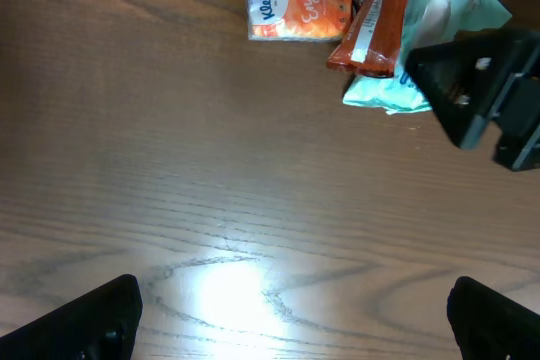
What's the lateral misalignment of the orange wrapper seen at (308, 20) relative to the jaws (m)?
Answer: 0.011 metres right
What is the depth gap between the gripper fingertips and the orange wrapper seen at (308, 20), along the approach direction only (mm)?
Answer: 177 millimetres
